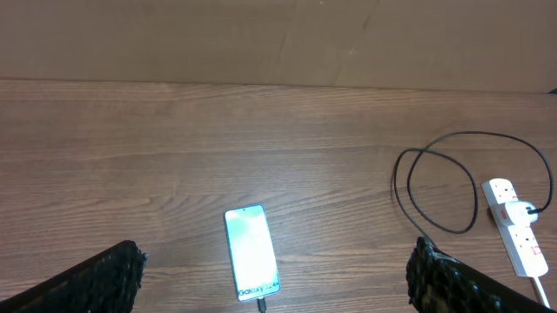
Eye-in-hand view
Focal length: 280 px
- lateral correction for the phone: left
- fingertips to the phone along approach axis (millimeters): 309
